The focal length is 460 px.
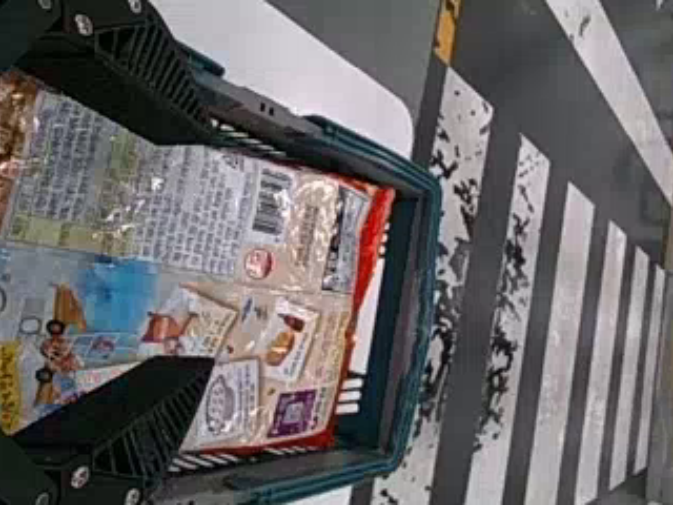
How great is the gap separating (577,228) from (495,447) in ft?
5.169

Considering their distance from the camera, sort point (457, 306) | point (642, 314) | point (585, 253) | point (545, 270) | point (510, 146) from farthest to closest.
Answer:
point (642, 314)
point (585, 253)
point (545, 270)
point (510, 146)
point (457, 306)

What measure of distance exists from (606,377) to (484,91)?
2.844 m

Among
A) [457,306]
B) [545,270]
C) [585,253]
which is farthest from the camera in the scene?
[585,253]

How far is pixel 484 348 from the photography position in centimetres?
218.8

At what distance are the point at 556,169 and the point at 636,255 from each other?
209.0 centimetres

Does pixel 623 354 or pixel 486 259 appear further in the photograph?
pixel 623 354

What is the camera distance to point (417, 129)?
5.653 ft

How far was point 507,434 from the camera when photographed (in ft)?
7.879

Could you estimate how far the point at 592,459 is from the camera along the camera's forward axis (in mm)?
3459

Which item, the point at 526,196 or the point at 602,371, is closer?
the point at 526,196

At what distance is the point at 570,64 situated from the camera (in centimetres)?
275.1

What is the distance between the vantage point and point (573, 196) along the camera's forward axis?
2881 millimetres

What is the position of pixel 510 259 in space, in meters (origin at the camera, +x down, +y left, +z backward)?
(0.038, -0.905, -2.311)

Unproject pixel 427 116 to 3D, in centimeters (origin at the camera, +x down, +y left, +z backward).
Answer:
(-53.5, -36.2, -176.8)

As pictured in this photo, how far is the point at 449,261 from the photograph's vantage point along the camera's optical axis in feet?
6.330

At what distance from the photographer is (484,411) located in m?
2.220

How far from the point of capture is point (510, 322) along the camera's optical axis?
2.348 meters

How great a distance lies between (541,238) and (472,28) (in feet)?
4.093

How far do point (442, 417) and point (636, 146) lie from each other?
3.386 metres

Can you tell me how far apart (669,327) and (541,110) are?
436.4cm

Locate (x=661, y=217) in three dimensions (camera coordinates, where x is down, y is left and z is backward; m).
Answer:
(-0.383, -3.576, -4.716)

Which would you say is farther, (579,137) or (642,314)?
(642,314)
